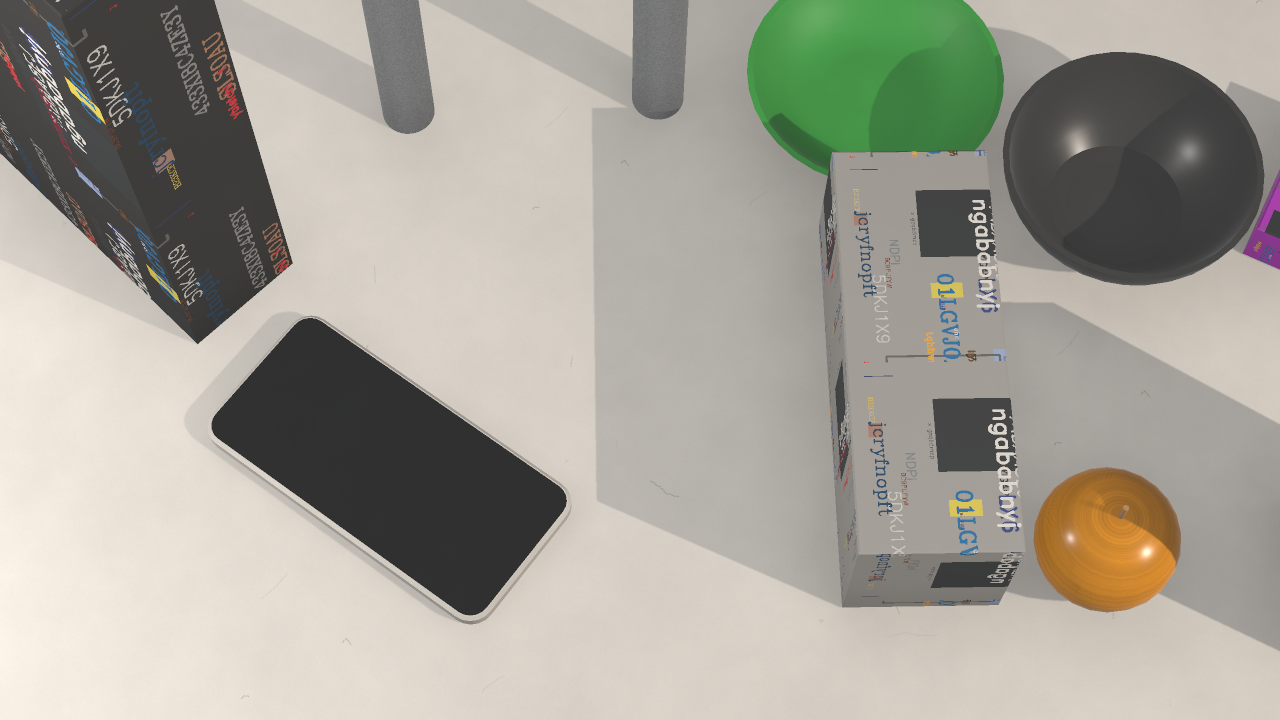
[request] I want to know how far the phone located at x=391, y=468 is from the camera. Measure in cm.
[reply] The camera is 96.8 cm from the phone located at x=391, y=468.
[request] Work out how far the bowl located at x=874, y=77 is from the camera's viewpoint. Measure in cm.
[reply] Depth: 106.0 cm.
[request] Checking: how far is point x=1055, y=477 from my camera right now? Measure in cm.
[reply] 97.8 cm, roughly.
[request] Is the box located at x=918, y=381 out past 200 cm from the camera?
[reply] Nope.
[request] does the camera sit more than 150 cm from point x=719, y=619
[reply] Nope.
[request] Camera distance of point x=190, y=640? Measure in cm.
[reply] Roughly 94.2 cm from the viewpoint.
